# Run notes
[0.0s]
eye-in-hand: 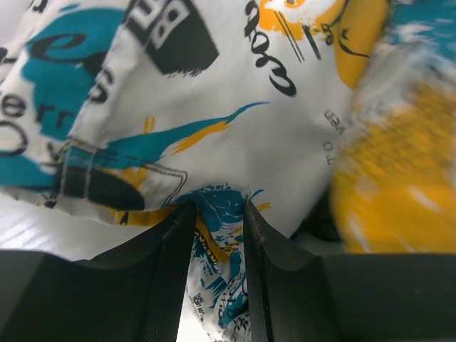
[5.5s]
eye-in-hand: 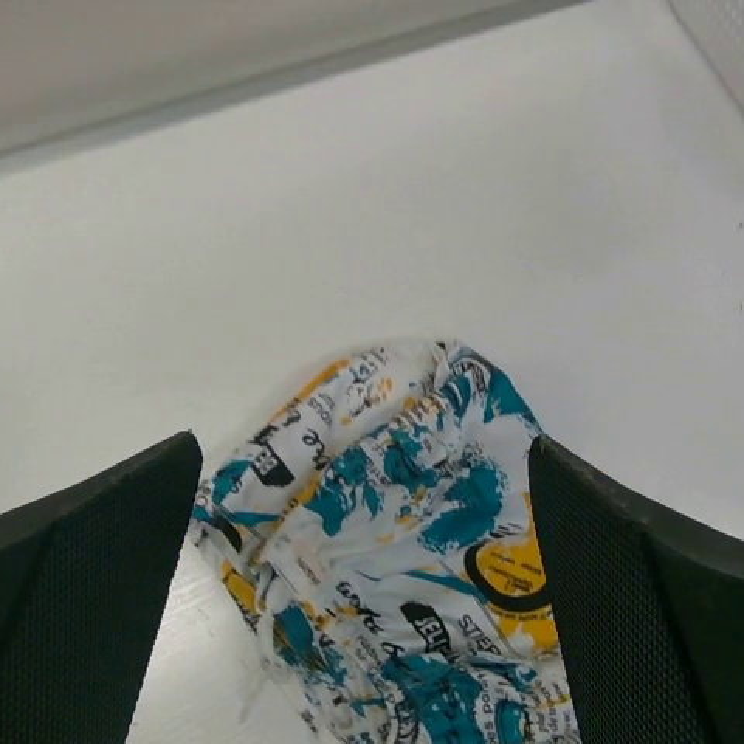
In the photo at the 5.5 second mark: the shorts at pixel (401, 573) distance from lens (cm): 40.4
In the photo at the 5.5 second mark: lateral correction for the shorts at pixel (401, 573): right
